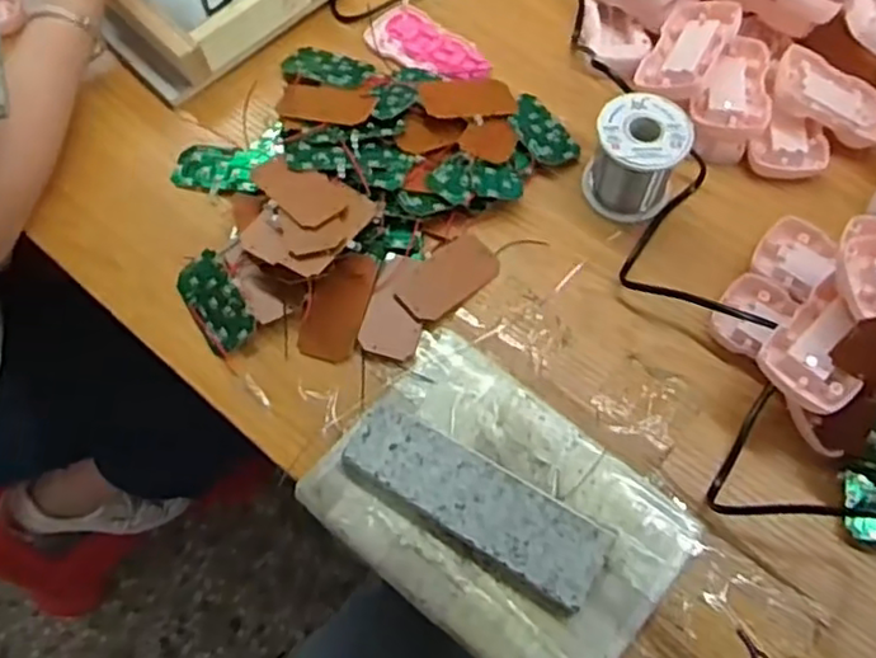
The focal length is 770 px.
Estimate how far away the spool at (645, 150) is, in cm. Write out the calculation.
Edge pixels: (659, 95), (611, 220)
Actual size ≈ 9.3 cm
Size in pixels = sqrt((659 - 611)^2 + (220 - 95)^2) = 134 px
Distance from the camera = focal length * actual size / size in pixels = 770 * 9.3 / 134 = 53.4 cm
